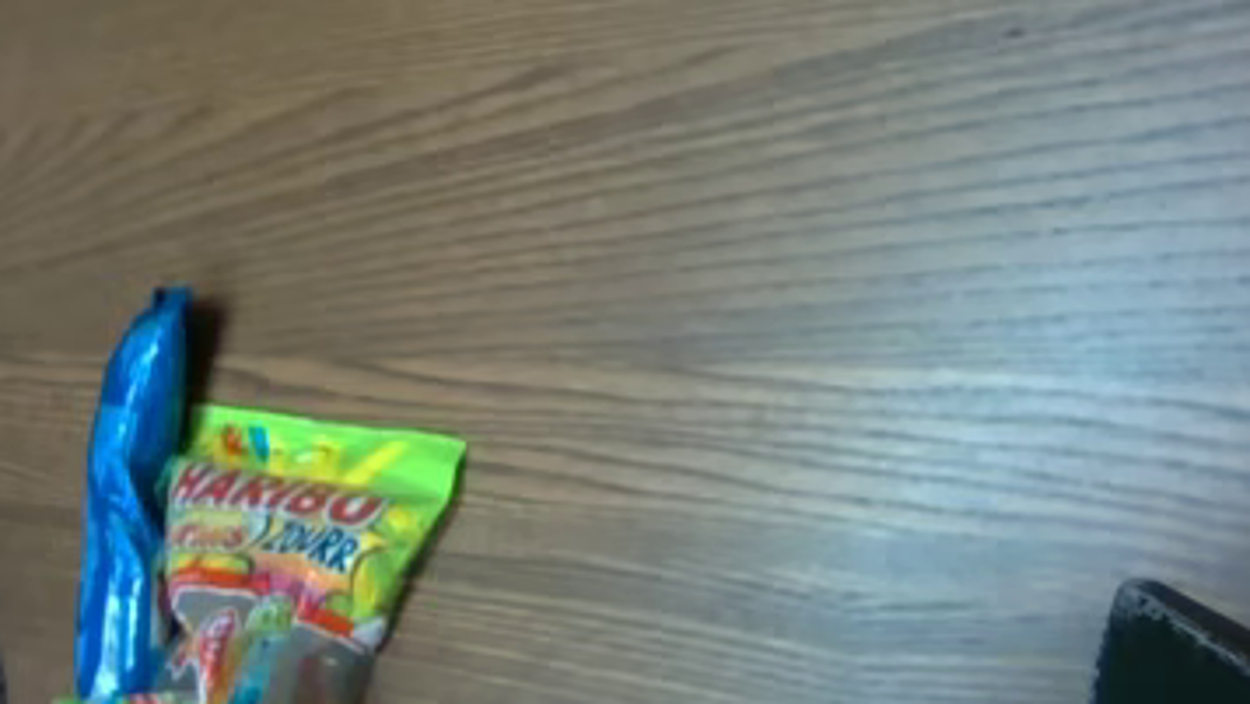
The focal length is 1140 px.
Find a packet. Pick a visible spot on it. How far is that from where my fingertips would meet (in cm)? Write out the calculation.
Where the fingertips would meet: pixel (536, 642), depth ≈ 9.5 cm
Packet: pixel (306, 499), depth ≈ 43.8 cm
Ahead = object depth - fingertip depth = 43.8 - 9.5 = 34.3 cm
Right of the fingertips ≈ -9.0 cm
Down from the fingertips ≈ 7.1 cm
Total distance = sqrt(ahead^2 + right^2 + down^2) = sqrt(34.3^2 + (-9.0)^2 + 7.1^2) = 36.2 cm
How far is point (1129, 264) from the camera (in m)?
0.35
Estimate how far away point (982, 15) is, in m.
0.39
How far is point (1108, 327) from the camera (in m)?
0.35
